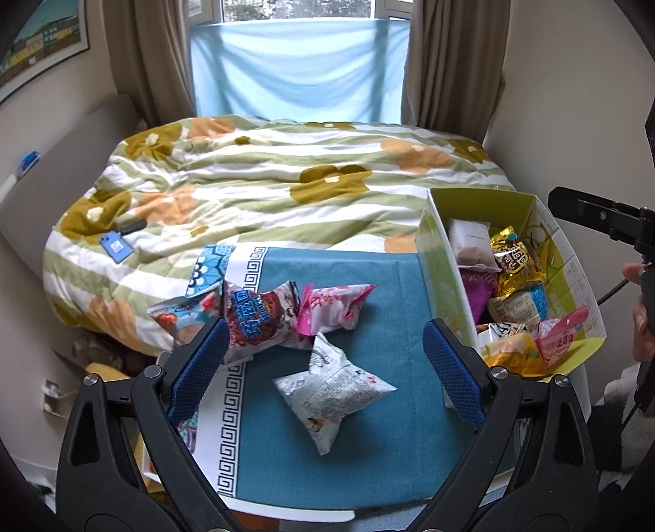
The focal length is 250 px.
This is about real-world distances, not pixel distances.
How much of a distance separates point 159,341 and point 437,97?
1.562m

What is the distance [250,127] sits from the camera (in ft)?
3.690

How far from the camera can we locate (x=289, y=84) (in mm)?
1160

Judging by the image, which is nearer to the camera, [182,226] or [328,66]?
[182,226]

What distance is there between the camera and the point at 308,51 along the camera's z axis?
3.387ft

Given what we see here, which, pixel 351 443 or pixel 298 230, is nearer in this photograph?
pixel 351 443

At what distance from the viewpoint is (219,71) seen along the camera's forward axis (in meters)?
1.052

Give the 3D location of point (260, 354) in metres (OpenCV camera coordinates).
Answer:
(-0.094, 0.143, 0.323)

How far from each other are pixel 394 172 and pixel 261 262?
663mm

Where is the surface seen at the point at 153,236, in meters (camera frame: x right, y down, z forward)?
(-0.576, -0.051, 0.689)

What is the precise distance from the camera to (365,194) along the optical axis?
78.6 cm

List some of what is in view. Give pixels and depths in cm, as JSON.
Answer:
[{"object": "red-and-blue bag", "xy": [255, 317], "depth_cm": 28.7}, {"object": "flowered bed", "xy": [266, 184], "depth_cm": 86.3}, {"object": "blue-covered table", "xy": [388, 462], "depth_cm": 22.4}, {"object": "white bag", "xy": [333, 386], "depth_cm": 23.6}, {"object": "pink bag", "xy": [333, 304], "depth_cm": 32.0}]

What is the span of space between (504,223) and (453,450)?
398mm

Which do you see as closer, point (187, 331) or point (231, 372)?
point (187, 331)

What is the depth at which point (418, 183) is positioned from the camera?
850 millimetres

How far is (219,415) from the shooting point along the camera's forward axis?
0.262m

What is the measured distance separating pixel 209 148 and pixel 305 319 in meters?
0.983

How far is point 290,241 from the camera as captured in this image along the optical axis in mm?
677
